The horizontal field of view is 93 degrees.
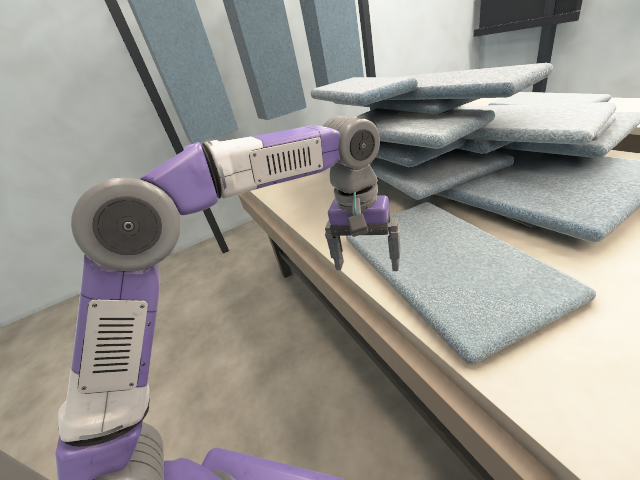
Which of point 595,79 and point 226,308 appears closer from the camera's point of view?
point 226,308

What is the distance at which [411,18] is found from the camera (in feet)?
11.885

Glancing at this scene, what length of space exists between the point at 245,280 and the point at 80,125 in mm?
1889

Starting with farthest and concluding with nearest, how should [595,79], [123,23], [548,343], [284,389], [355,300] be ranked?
[595,79]
[123,23]
[284,389]
[355,300]
[548,343]

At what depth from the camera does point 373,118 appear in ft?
4.771

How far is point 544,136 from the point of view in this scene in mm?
1087

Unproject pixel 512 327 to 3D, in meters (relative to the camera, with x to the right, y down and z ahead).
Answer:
(0.473, 0.215, 0.751)

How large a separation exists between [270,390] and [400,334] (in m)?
1.124

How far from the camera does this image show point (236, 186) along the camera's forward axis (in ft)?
1.194

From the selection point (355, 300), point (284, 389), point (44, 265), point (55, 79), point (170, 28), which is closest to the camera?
point (355, 300)

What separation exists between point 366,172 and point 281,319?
189.0cm

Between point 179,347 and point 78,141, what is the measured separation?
1.961 m

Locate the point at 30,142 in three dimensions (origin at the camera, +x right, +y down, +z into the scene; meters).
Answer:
(-2.322, -0.782, 2.455)

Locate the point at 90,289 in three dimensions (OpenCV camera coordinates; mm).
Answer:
(-228, 49, 304)

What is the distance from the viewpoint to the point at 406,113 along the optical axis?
1.403 meters

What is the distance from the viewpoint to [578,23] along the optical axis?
3.295 meters

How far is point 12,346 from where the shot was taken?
2.571 m

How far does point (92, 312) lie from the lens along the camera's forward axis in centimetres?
30.6

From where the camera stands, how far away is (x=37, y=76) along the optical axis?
2331 millimetres

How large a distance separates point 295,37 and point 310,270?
9.218 ft

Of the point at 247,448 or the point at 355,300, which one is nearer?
the point at 355,300

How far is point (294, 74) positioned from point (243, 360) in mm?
2121
